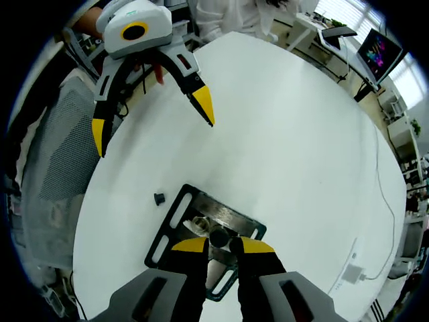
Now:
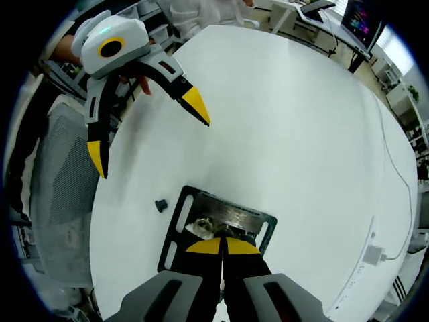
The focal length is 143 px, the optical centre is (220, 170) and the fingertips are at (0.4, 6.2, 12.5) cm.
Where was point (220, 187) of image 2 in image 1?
[218, 189]
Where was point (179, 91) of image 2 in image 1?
[191, 87]
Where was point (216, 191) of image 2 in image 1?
[214, 193]
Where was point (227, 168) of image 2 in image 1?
[226, 171]
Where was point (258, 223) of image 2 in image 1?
[251, 228]
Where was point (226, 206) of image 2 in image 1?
[223, 209]
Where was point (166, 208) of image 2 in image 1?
[163, 202]
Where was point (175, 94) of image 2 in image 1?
[186, 89]
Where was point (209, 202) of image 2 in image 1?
[208, 202]
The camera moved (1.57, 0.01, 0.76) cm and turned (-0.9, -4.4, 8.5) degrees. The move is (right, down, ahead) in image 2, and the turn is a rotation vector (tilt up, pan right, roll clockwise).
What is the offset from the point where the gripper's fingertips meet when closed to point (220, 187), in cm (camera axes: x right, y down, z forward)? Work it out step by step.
In image 1: (218, 189)
Lens distortion: small
Corrected for the turn = (218, 189) rotated by (0.9, 4.4, -8.5) degrees = (232, 186)
Parallax in x = 232 - 220 = 12 px
Pixels from centre = 232 - 220 = 12 px
Depth = (focal length · move right - pixels from centre · move ahead) / parallax = (143 · 1.57 - 12 · 0.76) / 12 = (224.51 - 9.12) / 12 = 215.39 / 12 = 17.9 cm
Right of the camera = (x - centre x) · depth / focal length = (220 - 220) · 17.9 / 143 = 0.0 cm
Down from the camera = (y - centre y) · depth / focal length = (187 - 170) · 17.9 / 143 = 2.1 cm
Offset = (right, down, depth) - fingertips = (0.0, 2.1, 17.9) - (0.4, 6.2, 12.5) = (-0.4, -4.1, 5.4) cm
If I closed now, would that point be between the fingertips? no
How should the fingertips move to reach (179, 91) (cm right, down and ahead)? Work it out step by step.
In image 1: (191, 87)
Lens distortion: too large to triangulate
Depth ≈ 13.5 cm
Right of the camera ≈ -4.5 cm
Down from the camera ≈ -8.6 cm
Offset = (right, down, depth) - fingertips = (-4.5, -8.6, 13.5) - (0.4, 6.2, 12.5) = (-4.9, -14.8, 1.0) cm
If I closed now, would that point be between the fingertips? no
